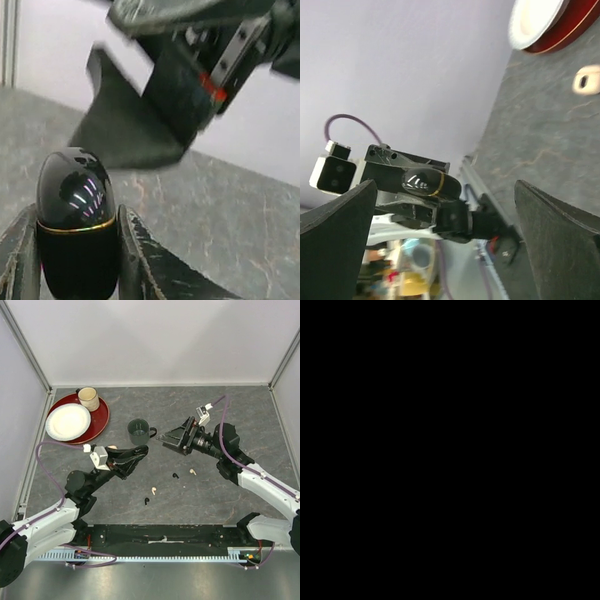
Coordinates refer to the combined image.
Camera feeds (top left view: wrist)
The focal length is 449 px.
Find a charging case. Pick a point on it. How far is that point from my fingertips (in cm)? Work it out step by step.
Where the fingertips would meet: at (82, 218), depth ≈ 14.9 cm
Charging case: at (75, 229), depth ≈ 12.1 cm
Ahead = object depth - fingertip depth = 12.1 - 14.9 = -2.8 cm
Right of the fingertips ≈ -0.2 cm
Down from the fingertips ≈ 0.0 cm
Distance = sqrt(ahead^2 + right^2 + down^2) = sqrt((-2.8)^2 + (-0.2)^2 + 0.0^2) = 2.8 cm
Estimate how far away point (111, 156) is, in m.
0.244
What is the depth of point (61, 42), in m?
0.902
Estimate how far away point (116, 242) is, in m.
0.129
